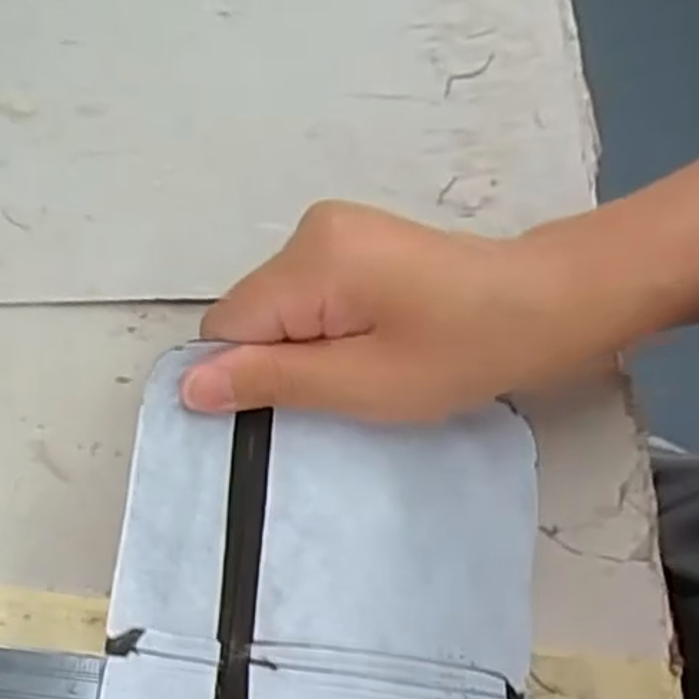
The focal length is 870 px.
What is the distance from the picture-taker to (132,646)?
0.728 ft

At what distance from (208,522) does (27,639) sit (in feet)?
0.245

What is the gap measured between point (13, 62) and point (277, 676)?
275 mm

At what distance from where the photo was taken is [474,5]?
411 millimetres

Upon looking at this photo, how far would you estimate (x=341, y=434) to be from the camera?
0.266 metres

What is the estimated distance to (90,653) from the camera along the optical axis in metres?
0.257

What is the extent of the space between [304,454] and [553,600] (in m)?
0.098

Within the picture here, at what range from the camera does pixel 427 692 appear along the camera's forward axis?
0.808 feet

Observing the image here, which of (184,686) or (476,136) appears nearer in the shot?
(184,686)

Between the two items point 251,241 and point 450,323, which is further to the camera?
point 251,241

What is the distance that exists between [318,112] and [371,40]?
46mm

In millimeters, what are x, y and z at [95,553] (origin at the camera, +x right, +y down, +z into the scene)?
(-83, 67, 274)

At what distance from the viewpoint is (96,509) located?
0.283 m

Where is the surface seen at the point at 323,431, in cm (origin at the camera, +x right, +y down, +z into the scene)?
(-0.8, 2.5, 26.6)

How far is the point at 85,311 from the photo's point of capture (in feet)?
1.041

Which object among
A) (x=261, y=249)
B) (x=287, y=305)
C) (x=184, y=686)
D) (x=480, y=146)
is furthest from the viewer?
(x=480, y=146)

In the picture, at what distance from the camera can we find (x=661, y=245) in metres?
0.285

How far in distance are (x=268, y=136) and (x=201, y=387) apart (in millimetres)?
144

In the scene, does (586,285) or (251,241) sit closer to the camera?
(586,285)

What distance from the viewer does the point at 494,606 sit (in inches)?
10.47

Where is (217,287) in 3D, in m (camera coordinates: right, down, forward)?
(-0.049, -0.022, 0.325)

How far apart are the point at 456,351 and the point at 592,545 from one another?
0.093m

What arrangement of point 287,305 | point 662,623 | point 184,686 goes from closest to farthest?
point 184,686, point 287,305, point 662,623
